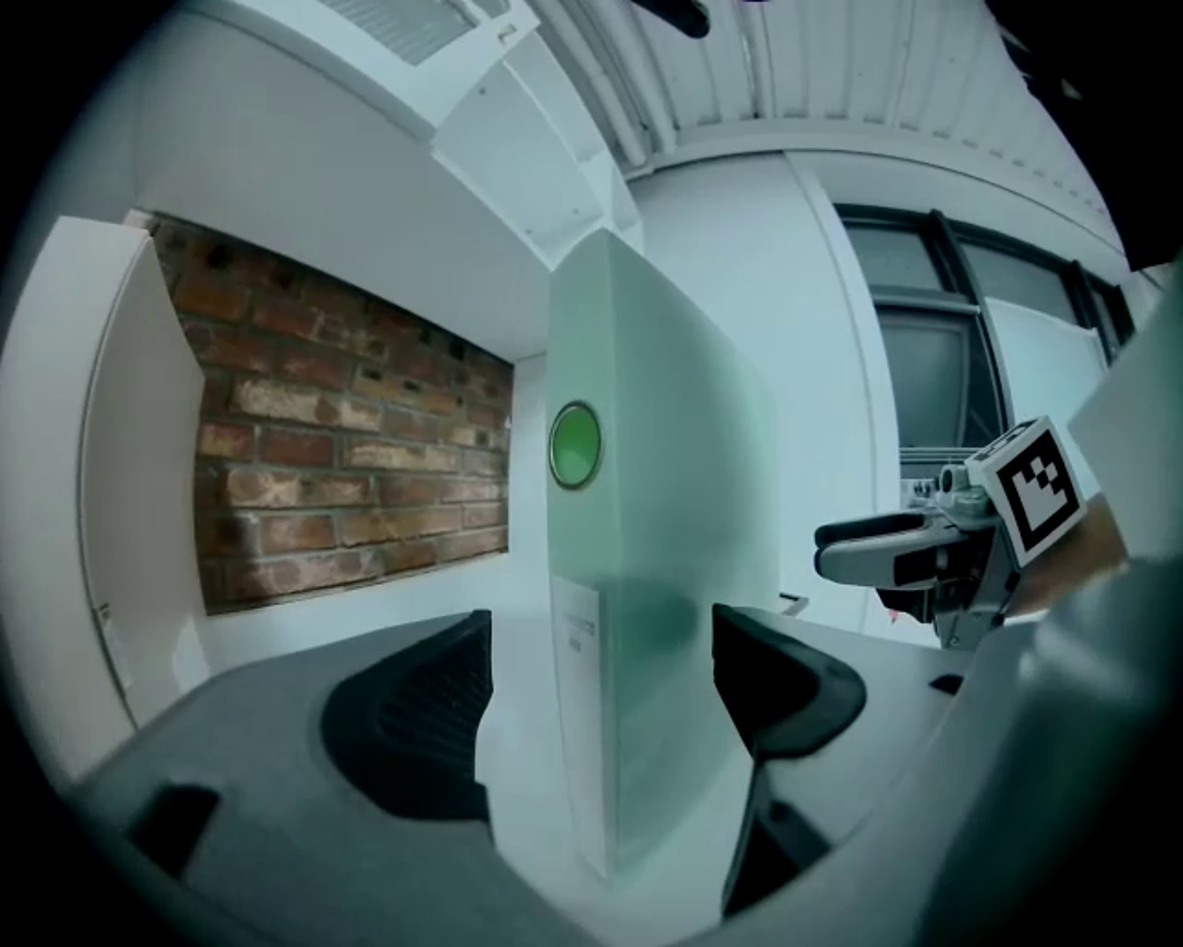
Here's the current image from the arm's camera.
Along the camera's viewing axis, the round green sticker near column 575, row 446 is 3 in out.
